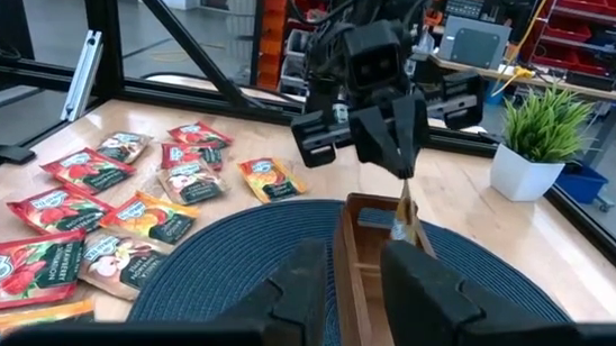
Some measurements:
Query: Say the depth of the surface at (82,28). Give it in metres. Format: JSON
Result: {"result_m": 3.604}
Query: Guess how far the surface at (286,196) is from the lens. Give it in metres. Format: JSON
Result: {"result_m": 0.443}
Query: Quick one: depth of the surface at (549,333)? Give it in metres. Format: JSON
Result: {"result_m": 0.038}
Query: Range to the surface at (361,196)? Give it in metres. Format: JSON
Result: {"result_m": 0.346}
Query: Which is at less depth: the surface at (438,61) or the surface at (489,135)? Format: JSON
Result: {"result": "surface at (489,135)"}
Query: I'm wondering how far the surface at (361,196) is from the surface at (438,61). Give it in metres. Format: JSON
Result: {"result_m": 1.985}
Query: does the surface at (151,275) sit further than 0.1 metres away from the lens
Format: JSON
Result: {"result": true}
Query: The surface at (549,333) is how far from the surface at (286,196)? Give it in metres. Format: JSON
Result: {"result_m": 0.408}
